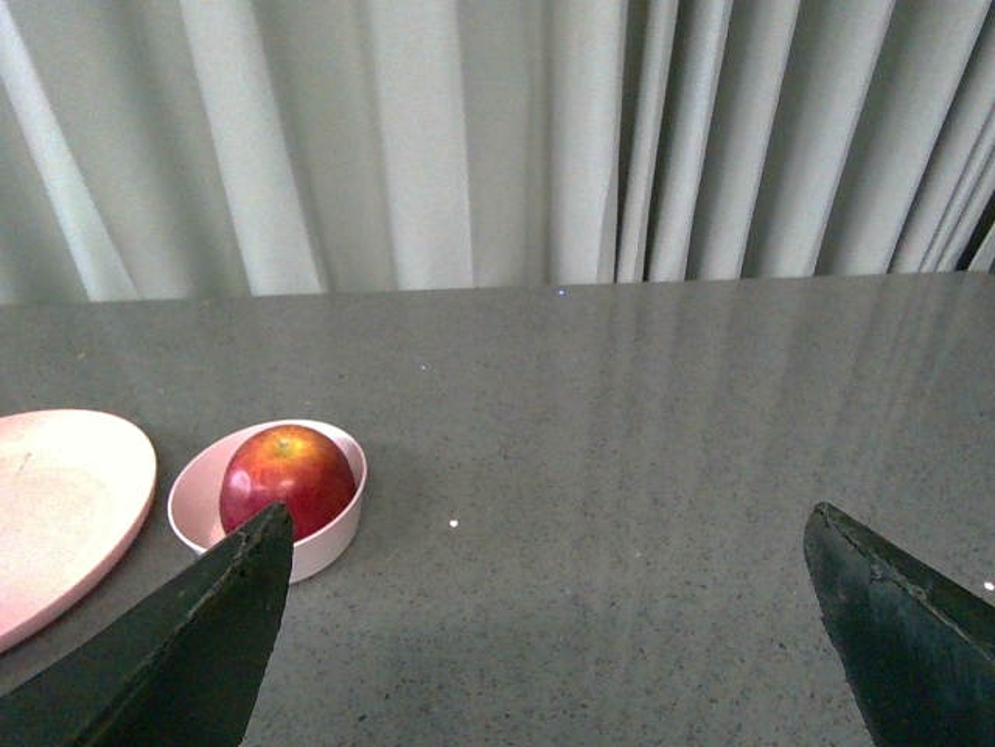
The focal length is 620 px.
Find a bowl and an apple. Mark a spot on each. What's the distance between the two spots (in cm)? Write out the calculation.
Bowl: pixel (195, 514), depth: about 38.1 cm
Apple: pixel (288, 462), depth: about 35.7 cm
Offset in the image plane: about 7.5 cm
Depth offset = 38.1 - 35.7 = 2.4 cm
Total distance = sqrt(offset in the image plane^2 + depth offset^2) = sqrt(7.5^2 + 2.4^2) = 7.9 cm
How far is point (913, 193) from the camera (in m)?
0.666
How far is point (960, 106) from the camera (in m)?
0.618
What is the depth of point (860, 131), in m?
0.644
